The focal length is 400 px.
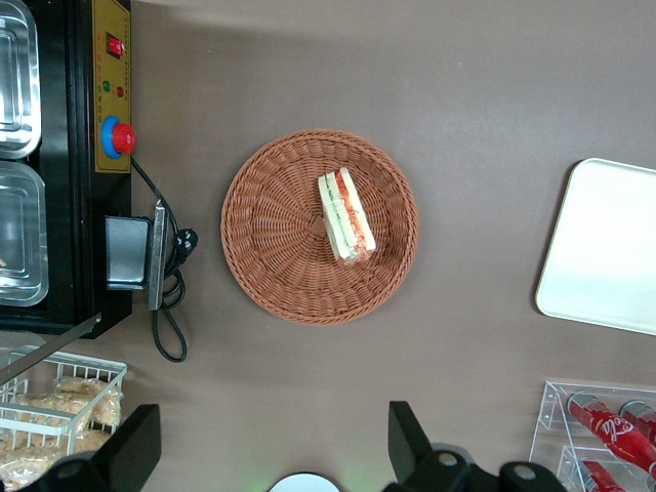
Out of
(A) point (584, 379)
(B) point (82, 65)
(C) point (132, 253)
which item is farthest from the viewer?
(A) point (584, 379)

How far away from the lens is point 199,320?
660 millimetres

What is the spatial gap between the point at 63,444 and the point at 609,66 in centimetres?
98.7

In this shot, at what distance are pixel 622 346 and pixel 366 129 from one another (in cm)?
57.5

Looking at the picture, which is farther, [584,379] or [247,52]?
[584,379]

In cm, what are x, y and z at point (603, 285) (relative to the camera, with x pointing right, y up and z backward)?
(45.5, -5.7, -65.9)

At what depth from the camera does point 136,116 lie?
0.60 m

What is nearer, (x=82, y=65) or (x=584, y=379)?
(x=82, y=65)

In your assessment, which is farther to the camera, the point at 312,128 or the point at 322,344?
the point at 322,344

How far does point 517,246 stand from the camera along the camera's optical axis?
0.65m

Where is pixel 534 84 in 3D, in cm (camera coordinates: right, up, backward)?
(31.1, 25.5, -60.3)

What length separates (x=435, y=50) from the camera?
23.36 inches

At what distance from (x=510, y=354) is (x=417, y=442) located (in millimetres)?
644

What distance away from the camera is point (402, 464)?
0.418 feet

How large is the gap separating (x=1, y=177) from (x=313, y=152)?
0.41 meters

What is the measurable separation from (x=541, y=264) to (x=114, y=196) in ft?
2.21

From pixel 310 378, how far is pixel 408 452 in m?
0.59

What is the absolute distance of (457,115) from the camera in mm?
610

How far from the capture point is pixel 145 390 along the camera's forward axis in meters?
0.68

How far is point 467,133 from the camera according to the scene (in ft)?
2.02

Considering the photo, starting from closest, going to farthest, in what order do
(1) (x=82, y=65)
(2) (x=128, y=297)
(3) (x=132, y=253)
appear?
(1) (x=82, y=65), (3) (x=132, y=253), (2) (x=128, y=297)

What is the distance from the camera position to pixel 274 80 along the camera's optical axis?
1.958 ft

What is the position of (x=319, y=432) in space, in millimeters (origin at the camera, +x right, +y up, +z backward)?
(-20, -320, -701)
